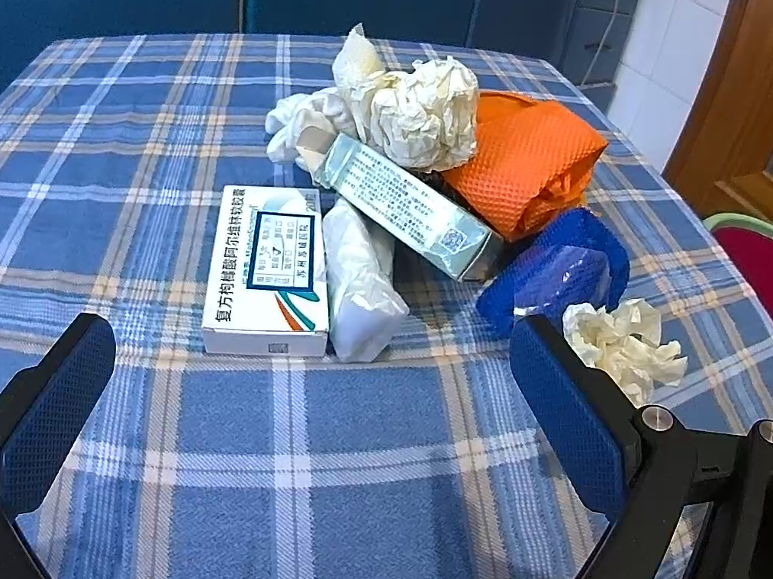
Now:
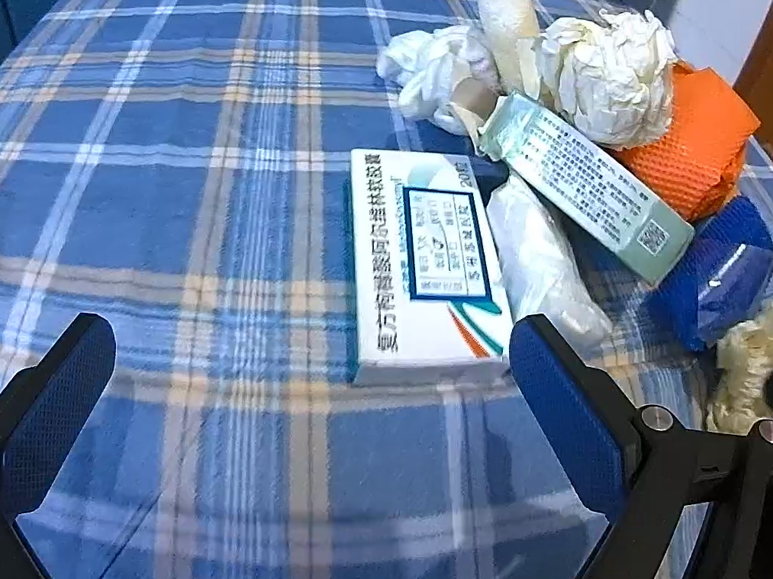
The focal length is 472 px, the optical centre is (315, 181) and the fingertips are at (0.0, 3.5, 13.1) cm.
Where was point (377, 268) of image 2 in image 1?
[225, 266]
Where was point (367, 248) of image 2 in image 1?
[220, 252]
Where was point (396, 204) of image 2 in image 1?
[249, 223]
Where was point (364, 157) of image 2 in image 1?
[232, 191]
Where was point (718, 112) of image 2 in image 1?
[552, 137]
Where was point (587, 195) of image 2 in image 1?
[396, 209]
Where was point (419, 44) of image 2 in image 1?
[294, 104]
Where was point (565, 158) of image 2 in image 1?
[377, 181]
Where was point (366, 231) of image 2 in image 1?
[223, 241]
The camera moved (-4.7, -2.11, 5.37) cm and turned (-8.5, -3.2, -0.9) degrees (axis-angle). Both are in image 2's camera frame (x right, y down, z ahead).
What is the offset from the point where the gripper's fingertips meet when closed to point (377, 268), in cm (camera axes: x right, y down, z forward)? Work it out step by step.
In image 1: (225, 266)
Lens distortion: small
With the camera's turn undone = (225, 266) rotated by (8.5, 3.2, 0.9) degrees = (253, 193)
Disparity in x = 253 - 377 = -124 px
Pixels from centre = 253 - 315 = -62 px
Depth = (focal length * move right - pixels from centre * move ahead) / disparity = (472 * (-4.7) - (-62) * 5.37) / (-124) = (-2218.4 - (-332.94)) / (-124) = -1885.46 / (-124) = 15.2 cm
Right of the camera = (x - centre x) * depth / focal length = (377 - 315) * 15.2 / 472 = 2.0 cm
Down from the camera = (y - centre y) * depth / focal length = (268 - 181) * 15.2 / 472 = 2.8 cm
From the fingertips = (right, down, depth) - fingertips = (2.0, 2.8, 15.2) - (0.0, 3.5, 13.1) = (2.0, -0.7, 2.1) cm
If I closed now, would that point be between the fingertips? no
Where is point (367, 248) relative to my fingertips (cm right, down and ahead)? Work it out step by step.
In image 1: (220, 252)
Lens distortion: small
With the camera's turn undone = (220, 252) rotated by (8.5, 3.2, 0.9) degrees = (248, 180)
Disparity in x = 248 - 367 = -119 px
Pixels from centre = 248 - 315 = -67 px
Depth = (focal length * move right - pixels from centre * move ahead) / disparity = (472 * (-4.7) - (-67) * 5.37) / (-119) = (-2218.4 - (-359.79)) / (-119) = -1858.61 / (-119) = 15.6 cm
Right of the camera = (x - centre x) * depth / focal length = (367 - 315) * 15.6 / 472 = 1.7 cm
Down from the camera = (y - centre y) * depth / focal length = (248 - 181) * 15.6 / 472 = 2.2 cm
From the fingertips = (right, down, depth) - fingertips = (1.7, 2.2, 15.6) - (0.0, 3.5, 13.1) = (1.7, -1.3, 2.5) cm
If I closed now, would that point be between the fingertips? no
